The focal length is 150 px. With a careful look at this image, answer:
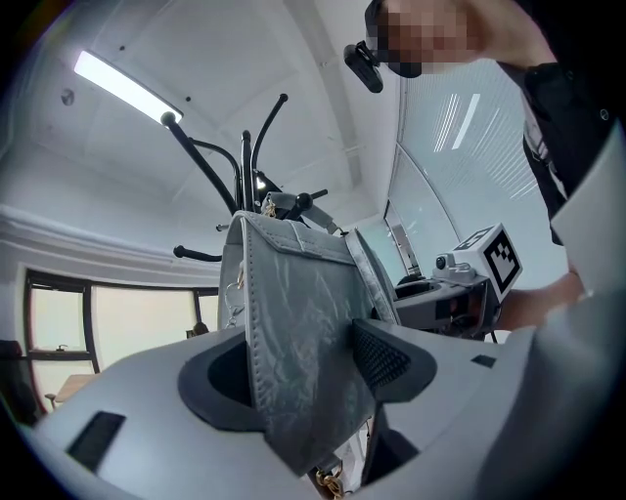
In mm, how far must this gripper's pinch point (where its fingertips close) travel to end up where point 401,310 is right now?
79

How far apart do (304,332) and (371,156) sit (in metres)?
2.61

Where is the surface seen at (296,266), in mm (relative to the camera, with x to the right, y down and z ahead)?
(-10, 10, 93)

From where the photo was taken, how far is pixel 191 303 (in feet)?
6.58

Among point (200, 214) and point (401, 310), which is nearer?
point (401, 310)

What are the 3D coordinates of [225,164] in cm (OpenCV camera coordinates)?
(-124.1, -123.1, 176.8)

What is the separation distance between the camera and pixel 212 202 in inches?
90.17

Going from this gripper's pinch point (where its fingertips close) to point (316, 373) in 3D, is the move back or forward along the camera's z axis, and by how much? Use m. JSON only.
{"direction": "back", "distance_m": 0.035}

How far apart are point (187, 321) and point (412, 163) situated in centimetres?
367.7

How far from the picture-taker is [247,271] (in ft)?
0.25

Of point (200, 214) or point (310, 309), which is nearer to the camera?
point (310, 309)

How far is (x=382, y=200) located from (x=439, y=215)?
1.40 meters

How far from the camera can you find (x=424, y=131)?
79.8 cm

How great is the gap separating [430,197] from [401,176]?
21.29 inches

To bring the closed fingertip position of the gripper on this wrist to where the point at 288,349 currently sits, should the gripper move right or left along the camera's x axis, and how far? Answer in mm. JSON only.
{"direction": "left", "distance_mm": 21}

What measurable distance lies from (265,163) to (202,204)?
53.61 inches

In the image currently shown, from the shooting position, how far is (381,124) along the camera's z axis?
1.25 m

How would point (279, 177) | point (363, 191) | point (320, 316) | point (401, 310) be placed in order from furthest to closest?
point (363, 191) → point (279, 177) → point (401, 310) → point (320, 316)

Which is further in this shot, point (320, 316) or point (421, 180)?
point (421, 180)

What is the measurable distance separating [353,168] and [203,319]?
408.3 cm

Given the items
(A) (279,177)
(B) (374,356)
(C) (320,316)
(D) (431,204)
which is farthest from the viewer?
(A) (279,177)

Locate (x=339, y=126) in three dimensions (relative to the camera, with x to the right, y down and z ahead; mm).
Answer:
(427, -1898, 1851)

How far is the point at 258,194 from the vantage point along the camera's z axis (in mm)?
256

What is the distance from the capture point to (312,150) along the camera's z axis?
2.18m

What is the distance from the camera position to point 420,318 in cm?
11.7

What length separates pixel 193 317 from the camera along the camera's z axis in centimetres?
194.6

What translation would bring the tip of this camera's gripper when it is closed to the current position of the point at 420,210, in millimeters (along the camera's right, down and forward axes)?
(1203, -497, 1300)
